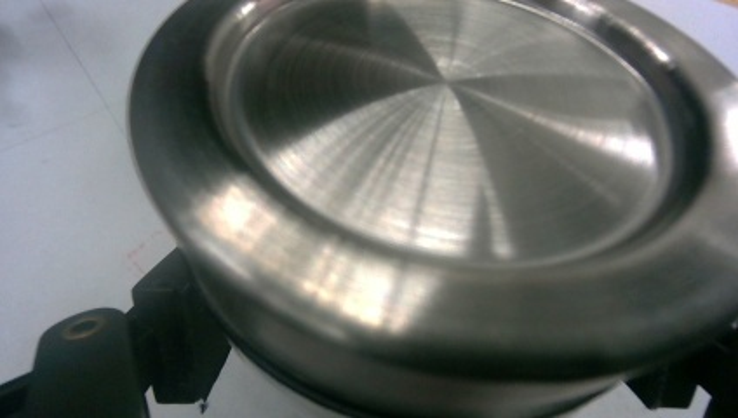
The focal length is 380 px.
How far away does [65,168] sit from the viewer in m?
0.199

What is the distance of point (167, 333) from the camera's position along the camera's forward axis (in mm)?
68

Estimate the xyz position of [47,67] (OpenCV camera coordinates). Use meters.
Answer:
(-0.218, -0.096, 0.256)

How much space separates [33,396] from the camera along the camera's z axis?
0.162 feet

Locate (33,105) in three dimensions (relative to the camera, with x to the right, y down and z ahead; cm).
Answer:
(-20.6, -6.4, 23.2)

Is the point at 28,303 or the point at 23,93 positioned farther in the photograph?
the point at 23,93

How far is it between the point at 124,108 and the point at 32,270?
0.357ft

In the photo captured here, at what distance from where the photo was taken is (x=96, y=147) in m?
0.208

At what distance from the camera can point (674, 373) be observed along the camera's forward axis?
7.0 centimetres

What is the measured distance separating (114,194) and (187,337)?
6.06 inches

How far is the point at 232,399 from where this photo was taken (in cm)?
12.9

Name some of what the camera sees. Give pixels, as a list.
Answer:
- brushed lid (451, 122)

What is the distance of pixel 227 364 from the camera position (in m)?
0.131

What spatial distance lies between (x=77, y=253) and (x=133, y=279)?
0.033 m

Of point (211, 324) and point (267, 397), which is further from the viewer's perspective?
point (267, 397)

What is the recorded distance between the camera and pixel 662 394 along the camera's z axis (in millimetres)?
72

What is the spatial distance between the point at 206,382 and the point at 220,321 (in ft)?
0.039

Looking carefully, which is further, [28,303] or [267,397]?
[28,303]
